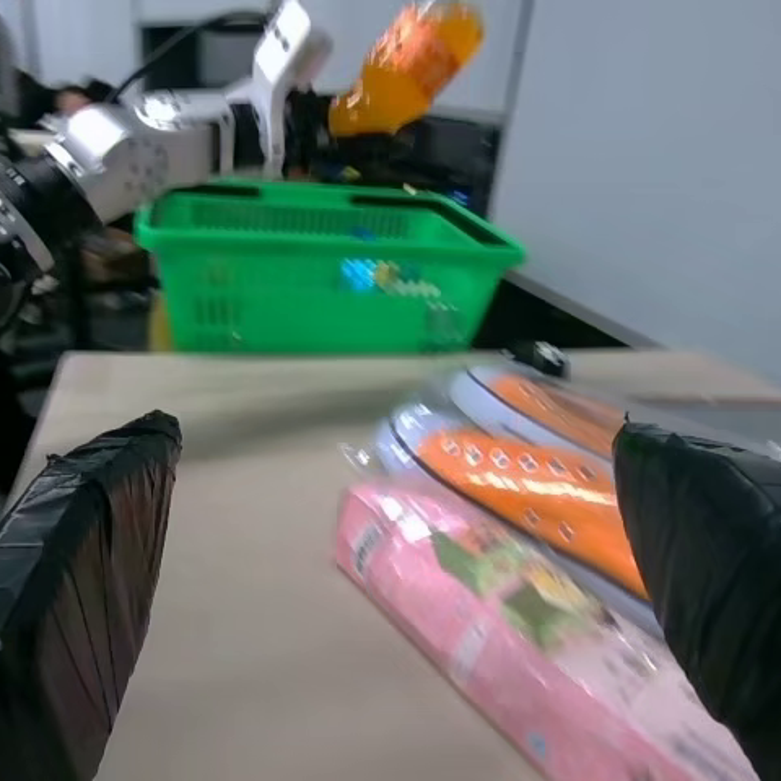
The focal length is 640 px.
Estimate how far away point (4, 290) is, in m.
0.373
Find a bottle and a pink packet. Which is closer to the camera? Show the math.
Bottle: at (431, 39), depth ≈ 40.1 cm
Pink packet: at (584, 692), depth ≈ 26.2 cm
Depths: 26.2 < 40.1
Closer: pink packet
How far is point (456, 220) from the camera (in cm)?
78.5
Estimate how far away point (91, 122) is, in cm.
38.2
